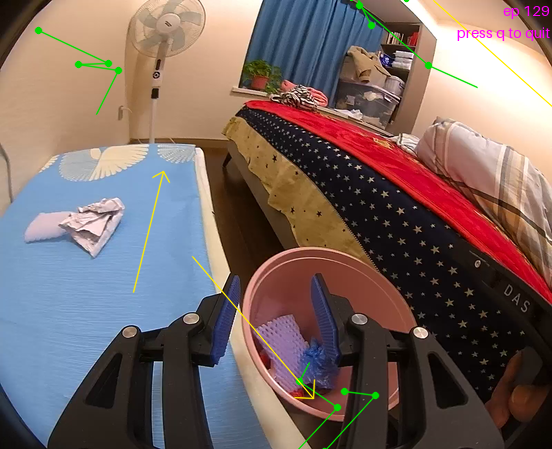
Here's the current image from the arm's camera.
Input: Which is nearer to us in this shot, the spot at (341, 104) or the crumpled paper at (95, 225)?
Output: The crumpled paper at (95, 225).
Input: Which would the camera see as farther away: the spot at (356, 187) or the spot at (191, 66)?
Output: The spot at (191, 66).
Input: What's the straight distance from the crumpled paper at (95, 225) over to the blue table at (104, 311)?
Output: About 12.3 centimeters.
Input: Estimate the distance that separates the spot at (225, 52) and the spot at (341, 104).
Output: About 157.4 centimeters.
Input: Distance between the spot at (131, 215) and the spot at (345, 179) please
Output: About 36.7 centimeters.
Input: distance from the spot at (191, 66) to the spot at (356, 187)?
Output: About 141.7 centimeters.
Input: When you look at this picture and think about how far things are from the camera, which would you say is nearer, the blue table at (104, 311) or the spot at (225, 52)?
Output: The blue table at (104, 311).
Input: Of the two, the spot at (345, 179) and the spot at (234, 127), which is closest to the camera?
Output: The spot at (345, 179).
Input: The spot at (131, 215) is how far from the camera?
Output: About 25.7 centimeters.
